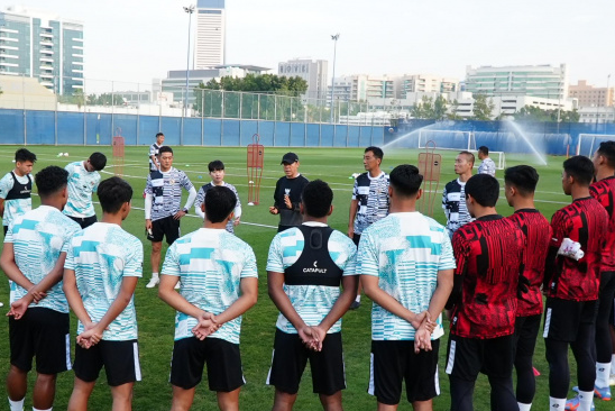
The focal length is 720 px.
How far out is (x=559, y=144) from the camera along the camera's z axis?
69572 millimetres

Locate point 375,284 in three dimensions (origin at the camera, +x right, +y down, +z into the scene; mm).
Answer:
(437, 515, 4658)

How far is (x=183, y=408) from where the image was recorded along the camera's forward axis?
4837 millimetres

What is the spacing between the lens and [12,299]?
5.34m

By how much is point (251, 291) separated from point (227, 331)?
1.07ft

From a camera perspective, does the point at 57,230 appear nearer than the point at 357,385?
Yes

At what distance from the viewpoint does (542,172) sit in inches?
1688

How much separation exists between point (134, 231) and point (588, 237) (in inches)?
469

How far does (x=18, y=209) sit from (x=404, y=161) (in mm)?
42043

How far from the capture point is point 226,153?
5350 cm

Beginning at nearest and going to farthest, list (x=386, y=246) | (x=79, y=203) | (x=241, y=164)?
(x=386, y=246) < (x=79, y=203) < (x=241, y=164)

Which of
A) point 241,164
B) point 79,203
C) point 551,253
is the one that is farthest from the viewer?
point 241,164

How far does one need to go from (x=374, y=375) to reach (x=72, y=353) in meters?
4.25

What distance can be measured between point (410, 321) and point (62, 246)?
2.61 metres

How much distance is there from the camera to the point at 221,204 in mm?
4707

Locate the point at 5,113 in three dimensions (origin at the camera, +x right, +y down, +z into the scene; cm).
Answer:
(-2400, -725, 5599)

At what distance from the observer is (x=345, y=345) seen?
8.36 meters

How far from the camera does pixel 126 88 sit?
213 ft

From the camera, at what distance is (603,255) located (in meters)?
6.49

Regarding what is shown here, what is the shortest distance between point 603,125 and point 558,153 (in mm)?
4681

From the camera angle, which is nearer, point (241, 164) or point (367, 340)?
point (367, 340)

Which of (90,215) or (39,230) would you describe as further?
(90,215)

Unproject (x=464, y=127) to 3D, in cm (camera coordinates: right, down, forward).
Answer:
(1702, -846, 7984)
